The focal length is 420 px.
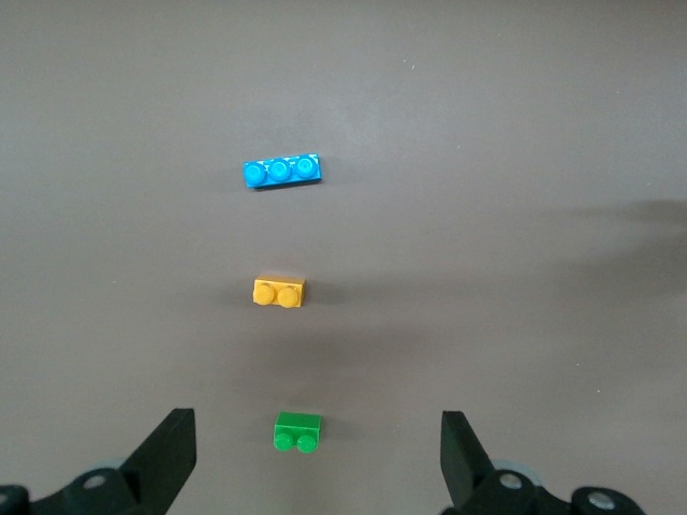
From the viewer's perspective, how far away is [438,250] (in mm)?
577

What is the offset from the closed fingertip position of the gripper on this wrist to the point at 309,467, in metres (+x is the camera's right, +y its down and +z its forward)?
(-0.046, 0.248, 0.462)

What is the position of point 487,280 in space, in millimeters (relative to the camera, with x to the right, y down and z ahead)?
(198, 26, 585)

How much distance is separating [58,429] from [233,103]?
1.770 ft

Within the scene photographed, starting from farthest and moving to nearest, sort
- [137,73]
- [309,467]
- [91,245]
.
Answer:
[309,467], [91,245], [137,73]

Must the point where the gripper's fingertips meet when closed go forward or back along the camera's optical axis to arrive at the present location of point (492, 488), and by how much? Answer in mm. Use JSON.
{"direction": "back", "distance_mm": 58}

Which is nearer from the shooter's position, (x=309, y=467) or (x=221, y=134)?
(x=221, y=134)

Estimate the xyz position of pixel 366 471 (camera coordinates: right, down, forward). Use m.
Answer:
(0.030, 0.318, 0.628)

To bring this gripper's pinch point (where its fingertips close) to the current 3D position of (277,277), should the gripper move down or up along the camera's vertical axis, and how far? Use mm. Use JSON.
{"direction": "up", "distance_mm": 41}

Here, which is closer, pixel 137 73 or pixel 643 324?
pixel 137 73

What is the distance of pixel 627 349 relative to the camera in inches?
23.72

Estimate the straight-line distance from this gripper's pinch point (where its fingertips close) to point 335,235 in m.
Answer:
0.420

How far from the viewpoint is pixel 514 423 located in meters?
0.619

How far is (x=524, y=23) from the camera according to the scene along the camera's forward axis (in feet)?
1.742

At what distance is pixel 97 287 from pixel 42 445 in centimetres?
26.3

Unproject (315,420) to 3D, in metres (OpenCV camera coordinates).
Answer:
(-0.046, 0.229, 0.601)

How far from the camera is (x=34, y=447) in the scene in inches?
24.23

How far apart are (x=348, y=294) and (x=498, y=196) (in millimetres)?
246

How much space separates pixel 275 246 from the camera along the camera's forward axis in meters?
0.574

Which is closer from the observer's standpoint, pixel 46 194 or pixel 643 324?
pixel 46 194

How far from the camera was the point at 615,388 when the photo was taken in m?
0.612

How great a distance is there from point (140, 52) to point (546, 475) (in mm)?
834

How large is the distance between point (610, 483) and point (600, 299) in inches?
11.57

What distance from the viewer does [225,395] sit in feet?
1.988

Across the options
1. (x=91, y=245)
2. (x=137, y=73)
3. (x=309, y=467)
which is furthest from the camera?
(x=309, y=467)

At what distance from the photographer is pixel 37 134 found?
544mm

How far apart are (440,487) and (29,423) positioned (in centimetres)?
62.2
